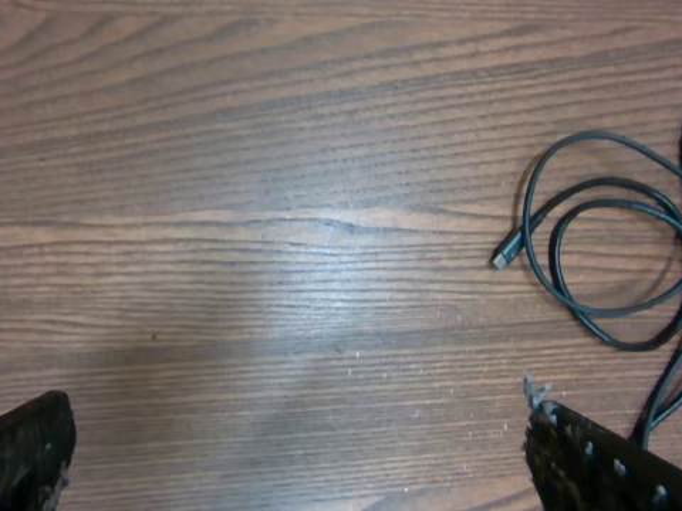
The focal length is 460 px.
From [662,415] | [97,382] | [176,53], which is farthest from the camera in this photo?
[662,415]

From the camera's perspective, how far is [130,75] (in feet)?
0.841

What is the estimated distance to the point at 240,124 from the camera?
265mm

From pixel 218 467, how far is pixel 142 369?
6.6 cm

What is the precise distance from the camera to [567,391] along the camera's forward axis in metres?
0.285

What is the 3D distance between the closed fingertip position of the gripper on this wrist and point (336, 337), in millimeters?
168

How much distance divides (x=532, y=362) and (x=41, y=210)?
29.3 cm

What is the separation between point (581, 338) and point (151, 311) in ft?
0.835

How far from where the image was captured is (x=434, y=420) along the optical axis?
0.878ft

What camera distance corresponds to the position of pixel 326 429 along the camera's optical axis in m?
0.255

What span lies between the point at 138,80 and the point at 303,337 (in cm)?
17.5

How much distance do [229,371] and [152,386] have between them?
0.136 feet

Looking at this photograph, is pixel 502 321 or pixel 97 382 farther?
pixel 502 321

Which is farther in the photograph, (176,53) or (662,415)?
(662,415)

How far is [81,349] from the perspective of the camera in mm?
236

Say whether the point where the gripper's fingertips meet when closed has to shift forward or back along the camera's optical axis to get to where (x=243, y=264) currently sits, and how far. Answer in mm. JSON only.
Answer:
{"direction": "forward", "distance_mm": 162}

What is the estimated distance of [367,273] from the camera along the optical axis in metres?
0.270

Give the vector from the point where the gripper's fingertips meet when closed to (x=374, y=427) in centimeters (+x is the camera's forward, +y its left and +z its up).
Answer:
(16.6, -2.6, -6.3)

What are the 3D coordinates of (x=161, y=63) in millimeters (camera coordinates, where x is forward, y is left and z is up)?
(261, 104, 112)

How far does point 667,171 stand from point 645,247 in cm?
5.6

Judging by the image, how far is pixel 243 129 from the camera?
265mm

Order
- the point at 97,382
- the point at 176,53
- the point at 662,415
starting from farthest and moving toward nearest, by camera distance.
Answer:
the point at 662,415
the point at 176,53
the point at 97,382

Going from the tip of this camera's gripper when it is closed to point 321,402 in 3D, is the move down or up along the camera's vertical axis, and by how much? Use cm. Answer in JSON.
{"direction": "down", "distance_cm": 4.8}

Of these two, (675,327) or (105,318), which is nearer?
(105,318)

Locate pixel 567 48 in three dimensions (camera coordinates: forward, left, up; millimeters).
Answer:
(313, -148, 136)

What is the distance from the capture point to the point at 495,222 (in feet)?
0.946

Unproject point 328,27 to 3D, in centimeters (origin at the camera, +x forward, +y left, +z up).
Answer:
(28.3, 0.8, 14.0)
